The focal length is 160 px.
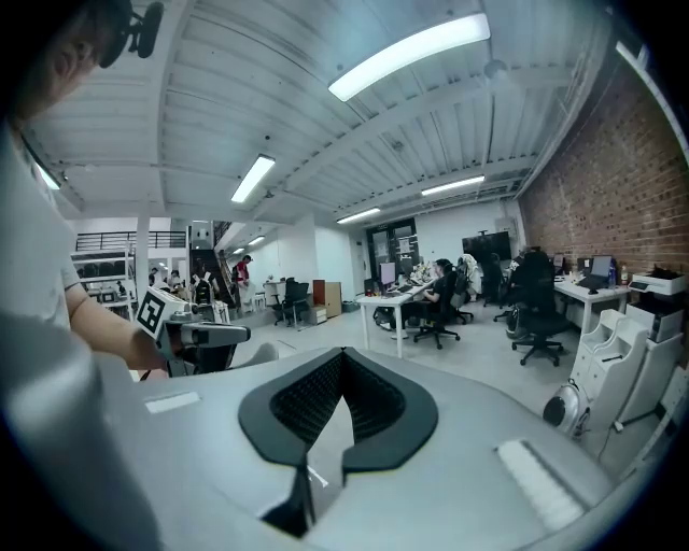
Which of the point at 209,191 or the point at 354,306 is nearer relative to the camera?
the point at 209,191

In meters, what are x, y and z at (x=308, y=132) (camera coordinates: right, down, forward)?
(-0.447, -1.650, 1.619)

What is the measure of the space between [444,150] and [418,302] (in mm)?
2410

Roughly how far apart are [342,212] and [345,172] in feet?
5.71

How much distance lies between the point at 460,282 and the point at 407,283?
1037 mm

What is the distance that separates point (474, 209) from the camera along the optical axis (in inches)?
141.59

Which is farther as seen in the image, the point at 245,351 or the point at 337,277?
the point at 337,277

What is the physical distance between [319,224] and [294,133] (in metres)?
2.61

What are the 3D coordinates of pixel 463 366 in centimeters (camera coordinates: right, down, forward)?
(130.1, 108.2, 139.8)

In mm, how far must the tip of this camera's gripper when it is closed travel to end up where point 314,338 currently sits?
2959

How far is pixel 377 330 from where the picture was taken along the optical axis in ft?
9.36

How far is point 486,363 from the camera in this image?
131.0cm

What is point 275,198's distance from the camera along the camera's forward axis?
2888 millimetres

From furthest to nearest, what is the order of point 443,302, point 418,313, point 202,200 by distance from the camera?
1. point 202,200
2. point 418,313
3. point 443,302

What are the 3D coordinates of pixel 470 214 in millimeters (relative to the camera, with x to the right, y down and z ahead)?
(3414, -1458, 3657)

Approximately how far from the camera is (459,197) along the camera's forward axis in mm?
3534

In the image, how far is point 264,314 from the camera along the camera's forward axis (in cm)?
376.8

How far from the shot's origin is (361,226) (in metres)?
5.23

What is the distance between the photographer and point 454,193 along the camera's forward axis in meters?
3.24

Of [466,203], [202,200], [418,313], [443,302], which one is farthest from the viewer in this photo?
[466,203]

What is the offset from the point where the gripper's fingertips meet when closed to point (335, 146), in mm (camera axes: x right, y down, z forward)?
(-121, -1637, 1725)

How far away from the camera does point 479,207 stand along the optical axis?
11.490ft

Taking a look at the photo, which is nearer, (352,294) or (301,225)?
(301,225)

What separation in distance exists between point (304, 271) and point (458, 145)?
4.23 m

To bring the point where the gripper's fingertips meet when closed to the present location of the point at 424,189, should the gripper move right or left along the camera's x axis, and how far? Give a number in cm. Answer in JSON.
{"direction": "right", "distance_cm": 151.0}

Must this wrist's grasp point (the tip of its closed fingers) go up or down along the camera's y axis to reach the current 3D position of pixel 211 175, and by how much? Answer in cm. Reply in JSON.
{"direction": "up", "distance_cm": 140.9}

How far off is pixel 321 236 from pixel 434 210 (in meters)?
3.29
